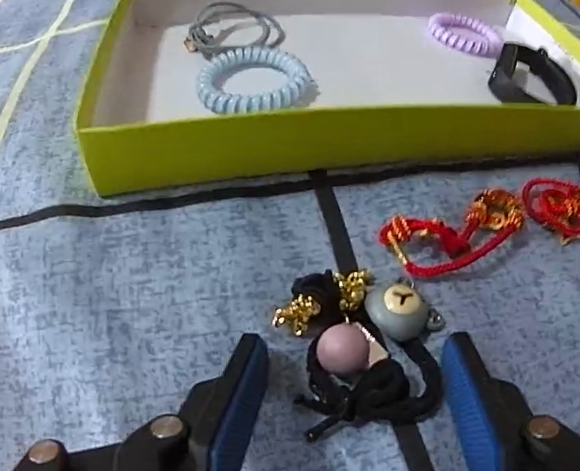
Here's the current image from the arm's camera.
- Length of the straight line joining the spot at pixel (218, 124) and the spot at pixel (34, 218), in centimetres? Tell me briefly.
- Roughly 8.4 cm.
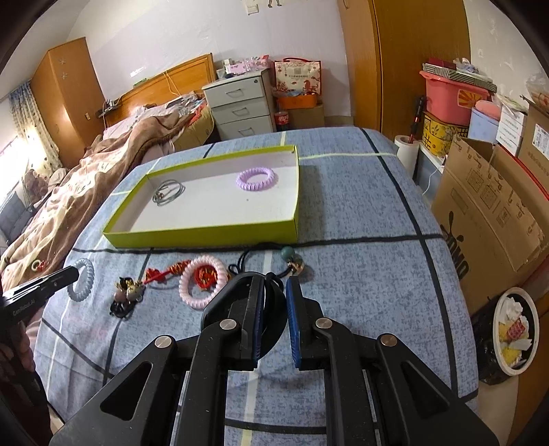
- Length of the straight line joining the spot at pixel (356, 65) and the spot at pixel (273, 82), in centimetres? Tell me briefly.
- Roughly 63.6 cm.
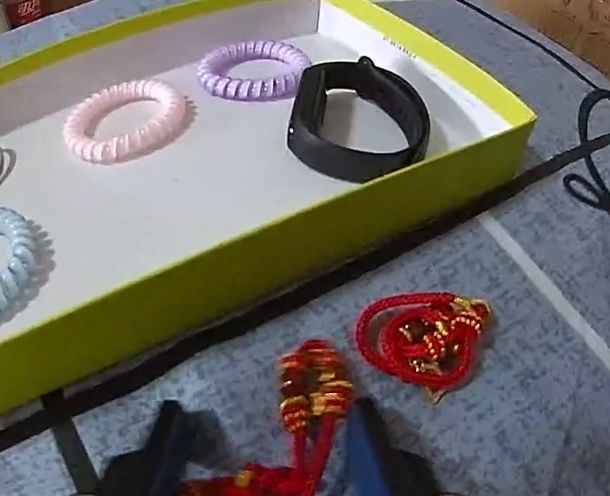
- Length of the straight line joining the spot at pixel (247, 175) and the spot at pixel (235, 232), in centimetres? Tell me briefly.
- Roughly 2.8 cm.
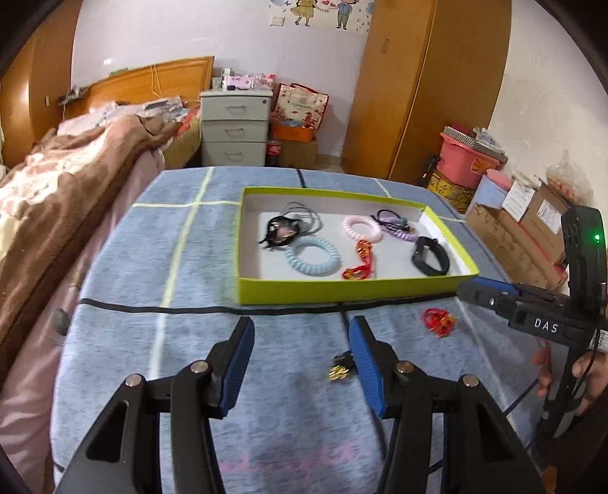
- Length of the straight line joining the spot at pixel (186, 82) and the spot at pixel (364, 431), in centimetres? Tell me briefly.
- Roughly 183.0 cm.
